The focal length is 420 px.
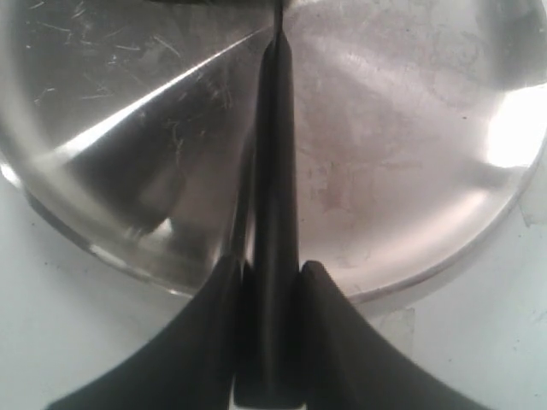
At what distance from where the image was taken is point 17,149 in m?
0.156

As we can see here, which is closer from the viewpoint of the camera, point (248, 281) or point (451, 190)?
point (248, 281)

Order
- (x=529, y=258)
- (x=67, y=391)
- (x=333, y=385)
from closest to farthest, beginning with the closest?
(x=333, y=385) < (x=67, y=391) < (x=529, y=258)

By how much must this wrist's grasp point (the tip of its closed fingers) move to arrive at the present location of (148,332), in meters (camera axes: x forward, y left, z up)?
(0.029, 0.043, -0.020)

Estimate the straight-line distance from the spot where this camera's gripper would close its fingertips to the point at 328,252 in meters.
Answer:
0.048

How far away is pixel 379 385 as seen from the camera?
0.205ft

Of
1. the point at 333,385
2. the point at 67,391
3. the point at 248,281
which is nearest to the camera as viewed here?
the point at 333,385

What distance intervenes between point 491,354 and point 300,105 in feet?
0.405

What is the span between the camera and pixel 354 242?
0.165 meters

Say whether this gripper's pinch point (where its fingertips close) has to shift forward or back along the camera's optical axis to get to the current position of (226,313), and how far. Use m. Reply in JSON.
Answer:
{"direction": "back", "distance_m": 0.034}

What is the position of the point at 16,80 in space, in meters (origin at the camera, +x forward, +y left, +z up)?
(0.163, 0.098, 0.040)

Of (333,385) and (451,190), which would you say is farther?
(451,190)

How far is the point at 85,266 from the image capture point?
0.154 meters

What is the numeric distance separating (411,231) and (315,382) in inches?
4.50

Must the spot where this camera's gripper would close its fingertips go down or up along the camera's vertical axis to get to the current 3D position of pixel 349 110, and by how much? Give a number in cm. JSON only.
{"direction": "up", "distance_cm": 6.5}

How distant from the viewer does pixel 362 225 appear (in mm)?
168

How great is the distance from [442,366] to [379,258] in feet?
0.146

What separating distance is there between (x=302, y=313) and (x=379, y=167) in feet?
0.339

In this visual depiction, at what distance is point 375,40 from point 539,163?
0.093 meters

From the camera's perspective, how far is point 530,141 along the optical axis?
19.0 cm

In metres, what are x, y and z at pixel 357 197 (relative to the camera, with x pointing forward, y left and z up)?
(0.171, -0.035, -0.005)

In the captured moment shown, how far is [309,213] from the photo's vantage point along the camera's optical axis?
166 millimetres

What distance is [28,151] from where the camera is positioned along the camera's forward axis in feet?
0.512

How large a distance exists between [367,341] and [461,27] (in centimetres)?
18.5

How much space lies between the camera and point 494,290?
17.0 centimetres

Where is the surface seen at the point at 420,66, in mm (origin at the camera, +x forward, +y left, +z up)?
(197, -69, 55)

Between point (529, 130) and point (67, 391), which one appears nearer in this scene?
point (67, 391)
